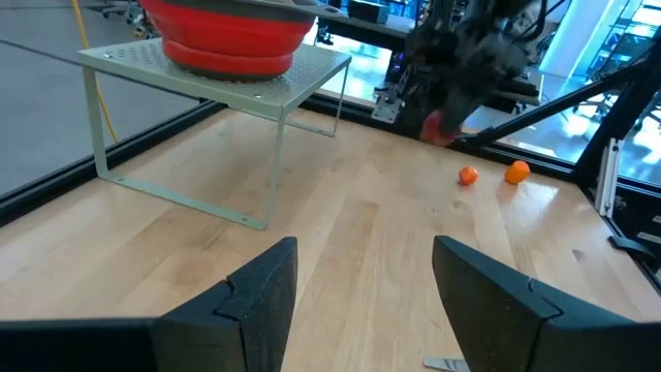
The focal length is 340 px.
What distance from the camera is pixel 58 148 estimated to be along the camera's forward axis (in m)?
1.86

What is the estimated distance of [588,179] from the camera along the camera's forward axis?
64.6cm

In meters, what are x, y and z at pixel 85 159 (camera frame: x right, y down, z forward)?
(-0.308, -0.037, 0.412)

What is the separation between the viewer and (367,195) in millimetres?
487

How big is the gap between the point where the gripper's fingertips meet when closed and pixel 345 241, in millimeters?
291

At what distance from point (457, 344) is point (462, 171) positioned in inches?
13.33

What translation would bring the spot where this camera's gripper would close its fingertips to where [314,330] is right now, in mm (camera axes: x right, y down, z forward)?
(-26, 103, 181)

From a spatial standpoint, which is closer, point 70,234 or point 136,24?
point 70,234

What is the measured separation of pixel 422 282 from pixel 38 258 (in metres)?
0.37

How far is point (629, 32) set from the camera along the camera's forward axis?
4.20 metres

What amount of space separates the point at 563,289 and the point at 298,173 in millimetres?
373

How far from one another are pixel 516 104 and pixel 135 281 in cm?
102.8

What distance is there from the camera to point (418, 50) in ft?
1.38

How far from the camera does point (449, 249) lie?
0.09 metres

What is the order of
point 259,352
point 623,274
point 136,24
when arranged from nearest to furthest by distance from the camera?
point 259,352, point 623,274, point 136,24

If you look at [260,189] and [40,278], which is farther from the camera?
[260,189]

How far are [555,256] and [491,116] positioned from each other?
25.87 inches

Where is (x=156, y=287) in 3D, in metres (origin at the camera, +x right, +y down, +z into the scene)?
(-0.158, 0.088, 0.298)

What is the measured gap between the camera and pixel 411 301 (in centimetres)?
33.7

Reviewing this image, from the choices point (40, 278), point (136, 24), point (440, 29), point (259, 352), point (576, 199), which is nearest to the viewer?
point (259, 352)

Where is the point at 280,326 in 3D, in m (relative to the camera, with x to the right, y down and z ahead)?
(-0.013, 0.034, 0.083)

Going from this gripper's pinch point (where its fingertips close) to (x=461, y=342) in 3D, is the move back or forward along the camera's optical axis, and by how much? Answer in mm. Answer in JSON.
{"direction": "back", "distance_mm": 21}

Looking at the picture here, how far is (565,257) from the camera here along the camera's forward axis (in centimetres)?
44.8

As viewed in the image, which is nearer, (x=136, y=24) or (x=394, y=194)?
(x=394, y=194)

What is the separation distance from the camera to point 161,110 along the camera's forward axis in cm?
248.2

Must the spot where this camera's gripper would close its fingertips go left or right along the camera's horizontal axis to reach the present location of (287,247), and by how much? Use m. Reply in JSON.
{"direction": "left", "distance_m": 0.023}

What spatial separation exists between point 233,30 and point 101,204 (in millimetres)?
247
